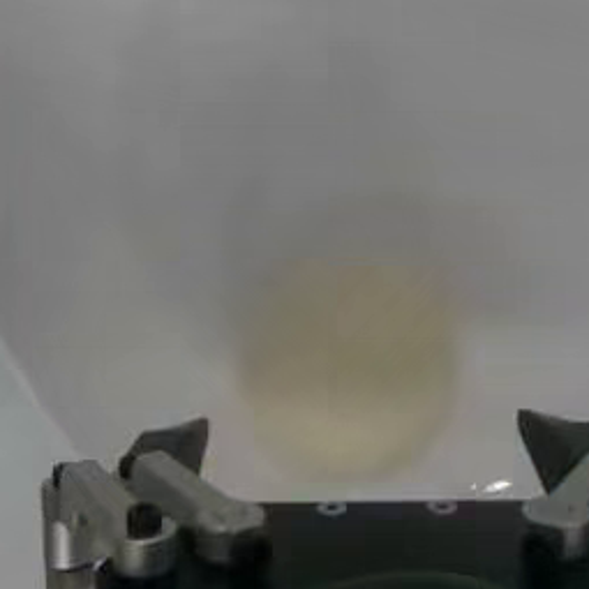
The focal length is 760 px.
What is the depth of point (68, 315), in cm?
26.1
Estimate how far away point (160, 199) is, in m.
0.269
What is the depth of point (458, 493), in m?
0.311
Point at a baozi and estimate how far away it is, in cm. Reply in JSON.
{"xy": [347, 359], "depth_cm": 29.5}
